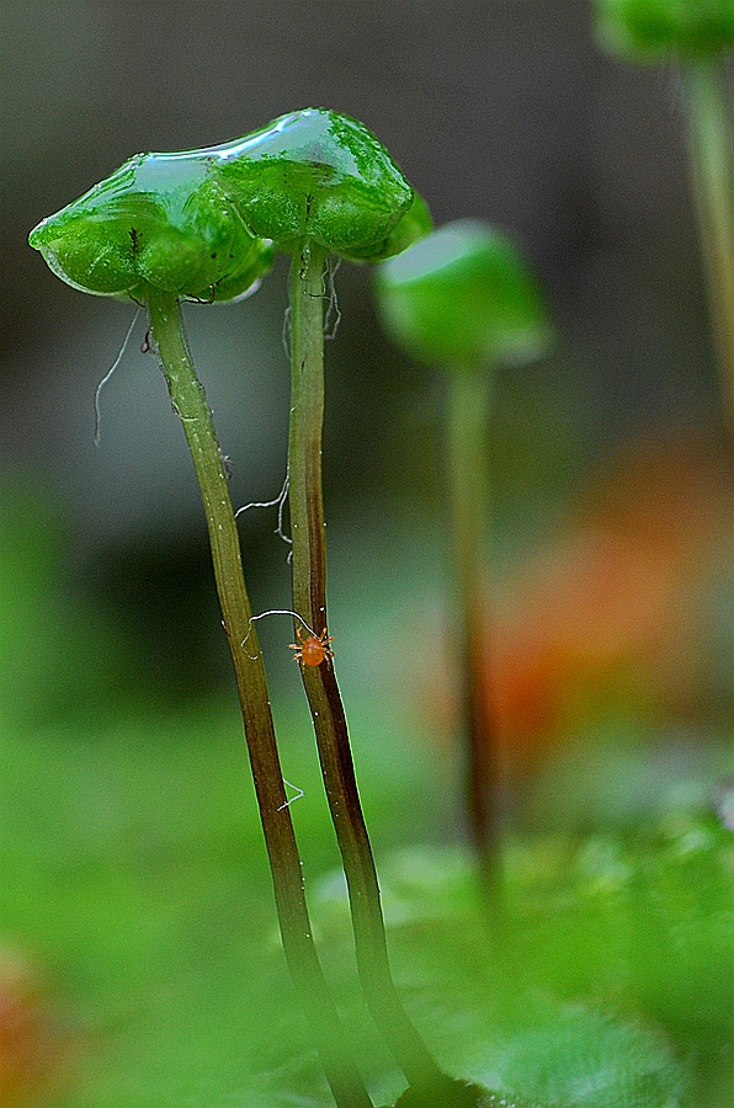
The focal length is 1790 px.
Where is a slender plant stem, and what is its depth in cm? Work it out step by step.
Pixel: (325, 678)
Endpoints: (294, 254), (411, 1085)
Apparent span = sqrt((411 - 294)^2 + (1085 - 254)^2) = 839 px
Actual span ≈ 1.7 cm
Depth = focal length * actual span / apparent span = 1790 * 1.7 / 839 = 3.6 cm
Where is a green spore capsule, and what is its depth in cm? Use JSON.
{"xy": [155, 234], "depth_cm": 3.4}
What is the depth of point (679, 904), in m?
0.05
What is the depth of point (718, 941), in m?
0.04
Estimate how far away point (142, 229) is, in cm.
3.4
